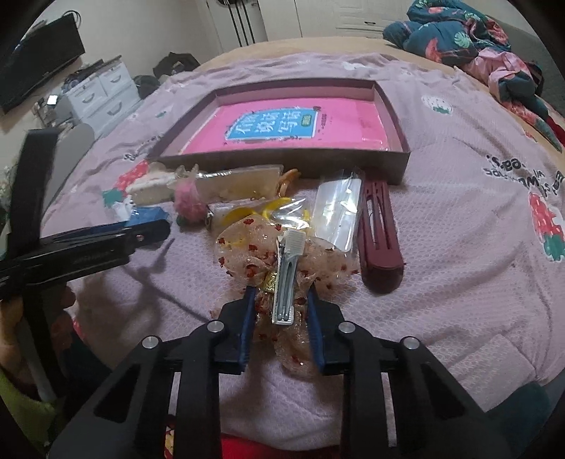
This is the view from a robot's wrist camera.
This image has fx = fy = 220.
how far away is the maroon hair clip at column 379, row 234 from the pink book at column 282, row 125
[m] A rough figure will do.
0.21
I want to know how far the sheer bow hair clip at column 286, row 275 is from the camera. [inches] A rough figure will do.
4
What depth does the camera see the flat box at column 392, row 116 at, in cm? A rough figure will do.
21
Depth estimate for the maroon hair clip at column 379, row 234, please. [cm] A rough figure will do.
15
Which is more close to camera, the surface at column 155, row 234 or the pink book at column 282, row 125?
surface at column 155, row 234
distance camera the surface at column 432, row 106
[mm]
254
